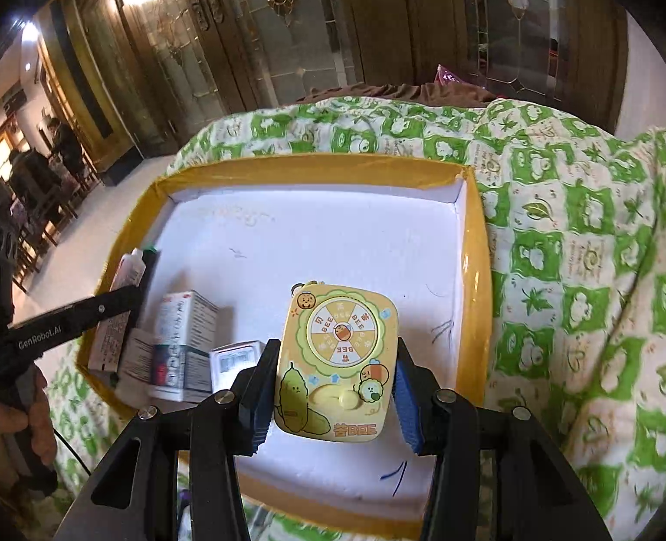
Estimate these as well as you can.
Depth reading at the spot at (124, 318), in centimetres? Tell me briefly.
15.8 centimetres or so.

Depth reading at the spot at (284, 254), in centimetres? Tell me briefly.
20.5 centimetres or so.

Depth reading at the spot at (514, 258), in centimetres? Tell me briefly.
16.9 centimetres or so.

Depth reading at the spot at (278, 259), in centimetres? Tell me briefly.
20.4 centimetres or so.

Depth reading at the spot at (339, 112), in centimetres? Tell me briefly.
24.5 centimetres or so.

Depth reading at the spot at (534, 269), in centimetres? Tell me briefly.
15.7 centimetres or so.

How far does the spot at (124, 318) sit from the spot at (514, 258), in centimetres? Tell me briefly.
Roughly 30.4 centimetres in a straight line.

